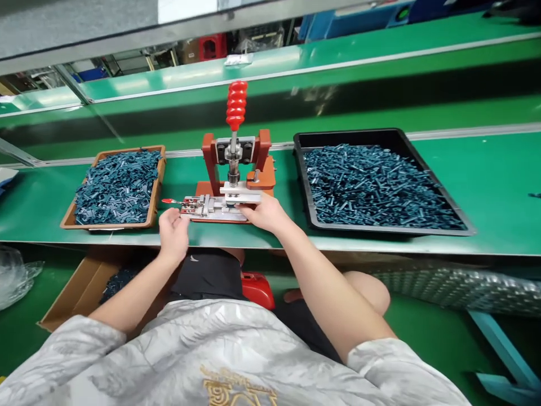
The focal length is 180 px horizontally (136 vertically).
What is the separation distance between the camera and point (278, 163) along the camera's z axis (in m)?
0.583

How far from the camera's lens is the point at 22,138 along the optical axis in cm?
96.2

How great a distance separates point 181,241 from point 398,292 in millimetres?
1221

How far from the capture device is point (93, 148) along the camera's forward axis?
1094 millimetres

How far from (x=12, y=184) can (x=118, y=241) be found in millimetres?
609

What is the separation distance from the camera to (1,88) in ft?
4.607

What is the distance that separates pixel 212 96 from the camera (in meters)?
1.328

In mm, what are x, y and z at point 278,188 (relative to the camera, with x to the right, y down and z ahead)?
(17, -54, 535)

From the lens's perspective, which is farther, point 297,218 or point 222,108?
point 222,108

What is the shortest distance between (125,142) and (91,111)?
1.067 feet

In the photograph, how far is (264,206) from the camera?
0.389m

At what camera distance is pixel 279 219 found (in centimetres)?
39.1

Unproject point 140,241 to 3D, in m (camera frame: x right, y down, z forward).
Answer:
(-0.318, 0.134, 0.368)

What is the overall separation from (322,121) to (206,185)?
145.9 centimetres

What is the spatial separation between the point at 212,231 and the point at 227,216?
91mm

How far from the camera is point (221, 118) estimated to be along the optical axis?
5.106 ft

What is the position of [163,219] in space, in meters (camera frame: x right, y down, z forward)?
(-0.225, 0.050, 0.337)

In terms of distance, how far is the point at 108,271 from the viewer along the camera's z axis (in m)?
0.700

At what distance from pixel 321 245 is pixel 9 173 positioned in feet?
3.476
